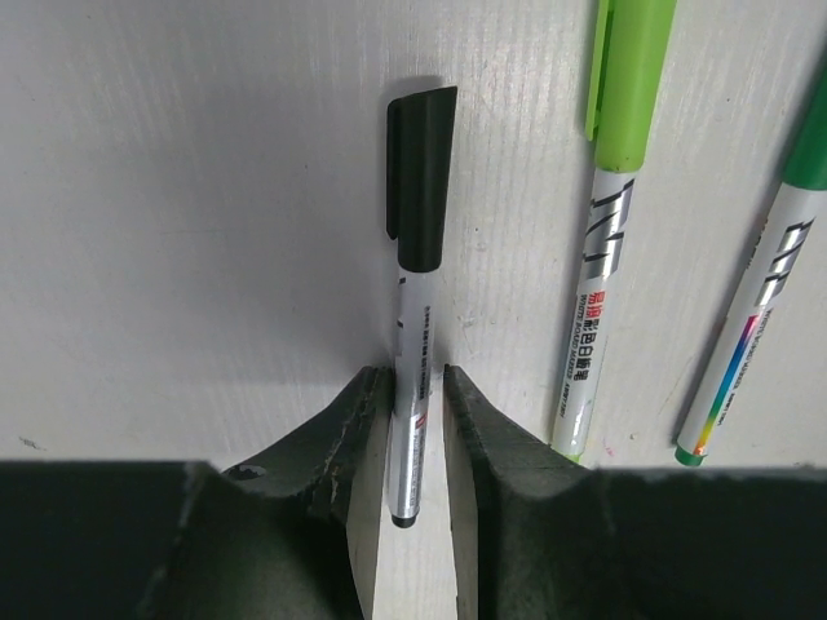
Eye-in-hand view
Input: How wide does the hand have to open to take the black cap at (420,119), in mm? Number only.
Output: 14
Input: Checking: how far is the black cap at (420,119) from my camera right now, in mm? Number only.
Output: 107
